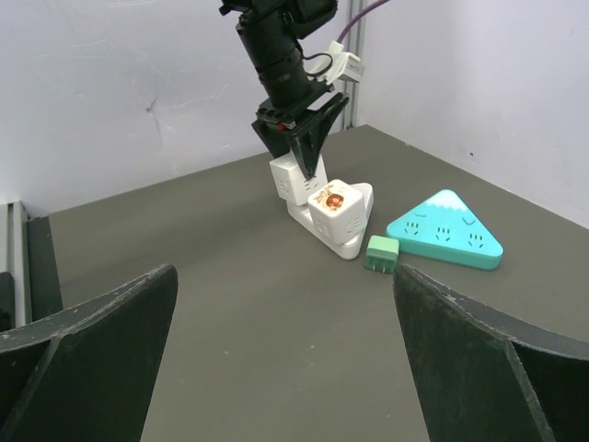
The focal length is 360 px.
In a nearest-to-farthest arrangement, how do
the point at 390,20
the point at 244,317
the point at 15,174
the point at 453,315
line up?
the point at 453,315, the point at 244,317, the point at 15,174, the point at 390,20

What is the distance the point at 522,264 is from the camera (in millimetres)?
492

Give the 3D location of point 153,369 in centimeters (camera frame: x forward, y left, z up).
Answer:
(12.4, 4.9, -5.0)

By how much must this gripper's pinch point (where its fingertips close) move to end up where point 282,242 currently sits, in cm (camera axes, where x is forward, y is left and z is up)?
(38.4, 1.3, -0.7)

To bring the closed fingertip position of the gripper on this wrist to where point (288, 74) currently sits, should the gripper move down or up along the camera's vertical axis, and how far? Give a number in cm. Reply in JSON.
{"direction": "up", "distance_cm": 20.1}

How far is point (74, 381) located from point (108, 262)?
473 mm

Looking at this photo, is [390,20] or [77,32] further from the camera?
[390,20]

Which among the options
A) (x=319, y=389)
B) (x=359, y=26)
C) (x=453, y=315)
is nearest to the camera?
(x=453, y=315)

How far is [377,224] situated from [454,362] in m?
0.482

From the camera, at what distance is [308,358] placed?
0.379m

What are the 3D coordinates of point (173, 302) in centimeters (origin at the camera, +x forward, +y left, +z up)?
(14.6, 4.9, -3.2)

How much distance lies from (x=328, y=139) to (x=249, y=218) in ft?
1.139

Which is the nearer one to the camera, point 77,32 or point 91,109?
point 77,32

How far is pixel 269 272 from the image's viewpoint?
483mm

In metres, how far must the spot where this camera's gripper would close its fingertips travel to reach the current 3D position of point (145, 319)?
0.056

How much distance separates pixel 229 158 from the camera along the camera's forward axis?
817 mm

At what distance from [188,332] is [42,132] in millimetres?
457

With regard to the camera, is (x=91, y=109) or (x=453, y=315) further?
(x=91, y=109)

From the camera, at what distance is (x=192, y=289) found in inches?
18.09

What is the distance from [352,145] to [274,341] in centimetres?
53.1

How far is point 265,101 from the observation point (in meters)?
0.499

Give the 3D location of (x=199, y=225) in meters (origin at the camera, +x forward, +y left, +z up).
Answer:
(0.569, 0.150, -0.002)

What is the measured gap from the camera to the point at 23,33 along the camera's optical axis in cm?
53.0

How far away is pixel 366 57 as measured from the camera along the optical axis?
0.833 meters

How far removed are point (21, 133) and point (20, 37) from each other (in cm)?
14.8

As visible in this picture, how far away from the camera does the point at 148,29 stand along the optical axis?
2.000ft

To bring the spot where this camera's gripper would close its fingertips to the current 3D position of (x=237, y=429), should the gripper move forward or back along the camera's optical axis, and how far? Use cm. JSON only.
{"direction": "forward", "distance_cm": 17.3}
